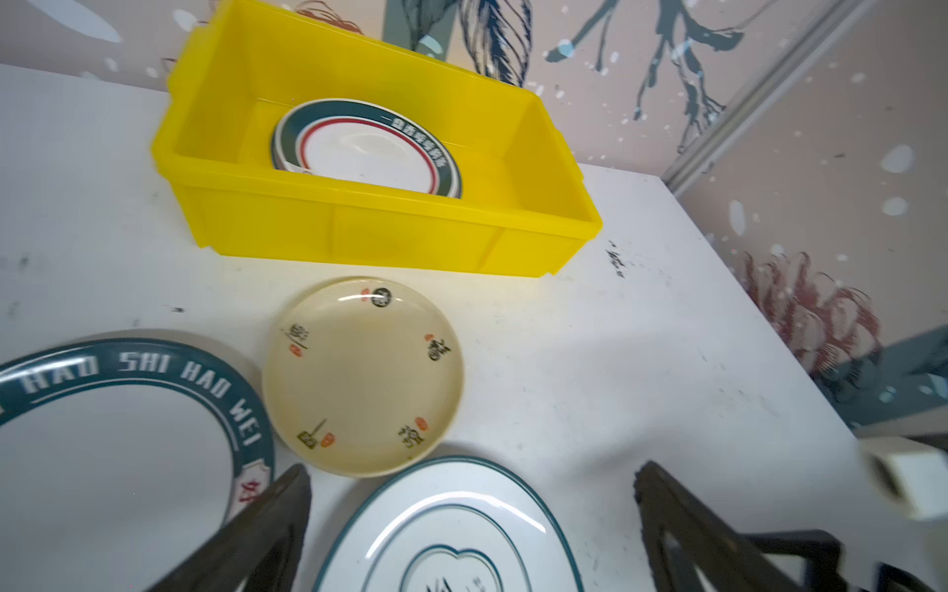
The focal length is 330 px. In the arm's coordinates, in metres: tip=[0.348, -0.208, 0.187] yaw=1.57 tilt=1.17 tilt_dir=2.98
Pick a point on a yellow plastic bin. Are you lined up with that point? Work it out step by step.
Yellow plastic bin: pixel (264, 60)
Where the gripper would land if lowered vertically: (376, 534)
Error right in the image: about -0.191 m
Error up in the image: about 0.387 m
Image right, in the arm's axes = (cos(yaw), sin(yaw)) = (cos(1.57), sin(1.57)) = (0.001, 1.000)
Image up, in the arm's axes = (-sin(yaw), cos(yaw)) = (-1.000, 0.001)
Move = error right * image right + error up * image up = -0.191 * (0.001, 1.000) + 0.387 * (-1.000, 0.001) = (-0.387, -0.191) m
New position = tip + move = (0.348, -0.208) + (-0.387, -0.191) = (-0.039, -0.399) m
Distance to move = sqrt((-0.387)^2 + (-0.191)^2) = 0.432 m
Lined up (within 0.02 m)? 0.432 >= 0.02, so no
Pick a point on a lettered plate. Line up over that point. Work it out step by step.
Lettered plate: pixel (136, 440)
Where the gripper would land if lowered vertically: (376, 534)
Error right in the image: about -0.147 m
Error up in the image: about 0.041 m
Image right, in the arm's axes = (cos(yaw), sin(yaw)) = (cos(1.57), sin(1.57)) = (0.001, 1.000)
Image up, in the arm's axes = (-sin(yaw), cos(yaw)) = (-1.000, 0.001)
Move = error right * image right + error up * image up = -0.147 * (0.001, 1.000) + 0.041 * (-1.000, 0.001) = (-0.041, -0.147) m
New position = tip + move = (0.348, -0.208) + (-0.041, -0.147) = (0.307, -0.355) m
Distance to move = sqrt((-0.041)^2 + (-0.147)^2) = 0.153 m
Lined up before the move (within 0.02 m)? 0.153 >= 0.02, so no
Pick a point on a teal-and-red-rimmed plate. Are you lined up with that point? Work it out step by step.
Teal-and-red-rimmed plate: pixel (340, 138)
Where the gripper would land if lowered vertically: (376, 534)
Error right in the image: about -0.101 m
Error up in the image: about 0.346 m
Image right, in the arm's axes = (cos(yaw), sin(yaw)) = (cos(1.57), sin(1.57)) = (0.001, 1.000)
Image up, in the arm's axes = (-sin(yaw), cos(yaw)) = (-1.000, 0.001)
Move = error right * image right + error up * image up = -0.101 * (0.001, 1.000) + 0.346 * (-1.000, 0.001) = (-0.346, -0.101) m
New position = tip + move = (0.348, -0.208) + (-0.346, -0.101) = (0.002, -0.309) m
Distance to move = sqrt((-0.346)^2 + (-0.101)^2) = 0.360 m
Lined up (within 0.02 m)? 0.360 >= 0.02, so no
